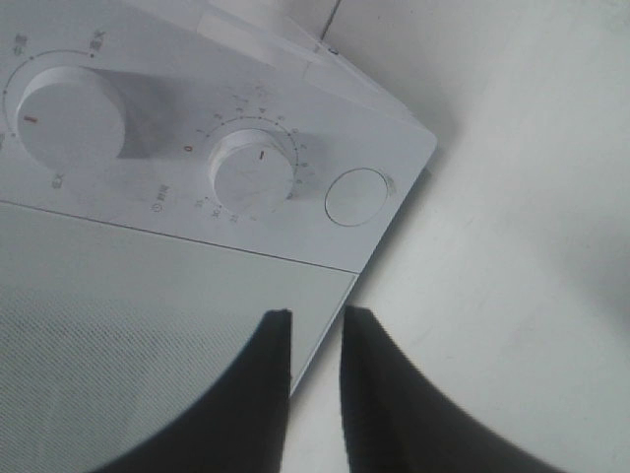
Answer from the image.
Question: Determine the physical width of the button.
Answer: 3.5 centimeters

